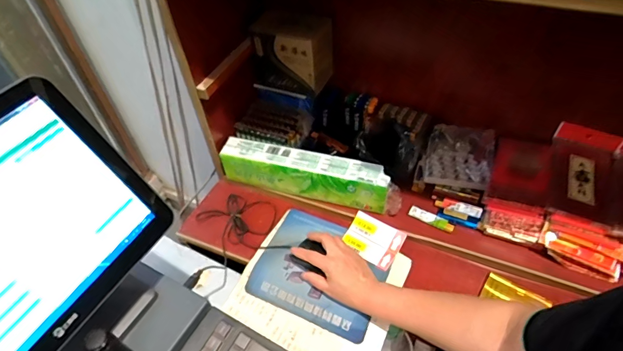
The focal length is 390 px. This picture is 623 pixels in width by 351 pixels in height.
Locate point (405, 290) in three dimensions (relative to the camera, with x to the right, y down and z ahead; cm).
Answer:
(13.4, 16.4, 55.2)

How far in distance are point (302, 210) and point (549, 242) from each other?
0.410 m

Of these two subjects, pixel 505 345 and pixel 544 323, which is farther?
pixel 505 345

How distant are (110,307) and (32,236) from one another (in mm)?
154

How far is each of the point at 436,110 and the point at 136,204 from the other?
69.1 centimetres

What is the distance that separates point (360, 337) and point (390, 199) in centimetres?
22.8

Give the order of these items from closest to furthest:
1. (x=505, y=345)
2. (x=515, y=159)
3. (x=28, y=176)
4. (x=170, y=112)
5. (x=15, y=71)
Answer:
(x=28, y=176) < (x=505, y=345) < (x=515, y=159) < (x=170, y=112) < (x=15, y=71)

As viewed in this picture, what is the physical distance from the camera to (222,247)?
0.694m

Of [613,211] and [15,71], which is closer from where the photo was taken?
[613,211]

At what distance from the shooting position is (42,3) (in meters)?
0.749

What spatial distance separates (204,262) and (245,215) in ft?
0.369

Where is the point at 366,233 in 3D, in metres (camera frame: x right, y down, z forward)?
(0.098, 0.102, 0.684)

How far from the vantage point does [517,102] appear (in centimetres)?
73.1

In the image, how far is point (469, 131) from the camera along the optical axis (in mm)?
720

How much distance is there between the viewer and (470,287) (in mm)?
618

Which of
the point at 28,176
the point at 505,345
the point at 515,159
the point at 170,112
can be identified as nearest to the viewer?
the point at 28,176

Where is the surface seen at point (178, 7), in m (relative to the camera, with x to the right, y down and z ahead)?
(-0.208, -0.263, 0.604)

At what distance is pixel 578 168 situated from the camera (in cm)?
65.0

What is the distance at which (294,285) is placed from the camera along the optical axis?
636mm

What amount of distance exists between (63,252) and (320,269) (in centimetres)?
35.6

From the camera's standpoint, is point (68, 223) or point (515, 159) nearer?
point (68, 223)

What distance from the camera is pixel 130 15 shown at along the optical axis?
2.338ft

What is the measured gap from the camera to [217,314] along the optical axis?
0.491m
